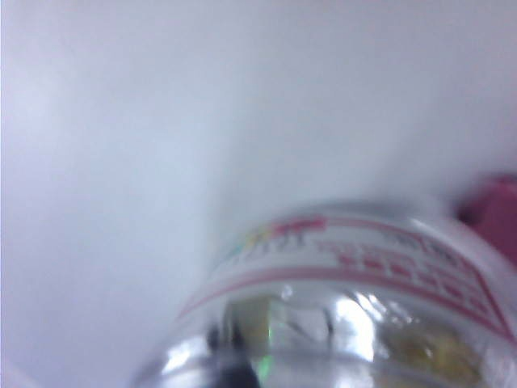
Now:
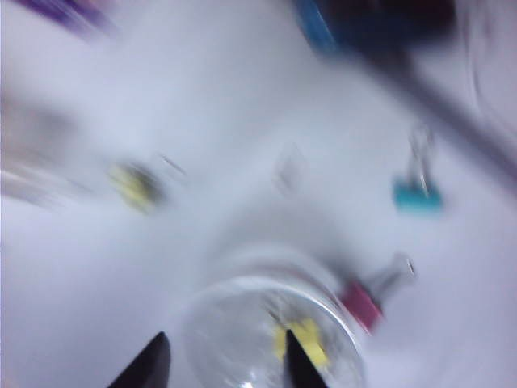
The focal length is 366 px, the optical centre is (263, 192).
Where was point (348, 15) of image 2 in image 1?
out of view
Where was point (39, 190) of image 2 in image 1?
out of view
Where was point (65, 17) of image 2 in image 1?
out of view
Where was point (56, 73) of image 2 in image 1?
out of view
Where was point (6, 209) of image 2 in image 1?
out of view
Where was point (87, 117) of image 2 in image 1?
out of view
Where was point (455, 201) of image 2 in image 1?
out of view
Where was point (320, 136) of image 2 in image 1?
out of view
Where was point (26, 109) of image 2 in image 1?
out of view
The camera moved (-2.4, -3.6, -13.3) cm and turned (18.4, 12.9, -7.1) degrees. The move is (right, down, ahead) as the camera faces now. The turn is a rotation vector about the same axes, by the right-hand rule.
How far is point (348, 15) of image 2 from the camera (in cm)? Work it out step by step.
Same point in image 1: out of view, so can't triangulate
Estimated depth ≈ 20.5 cm
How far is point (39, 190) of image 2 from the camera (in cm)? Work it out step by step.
Same point in image 1: out of view, so can't triangulate
Estimated depth ≈ 24.2 cm
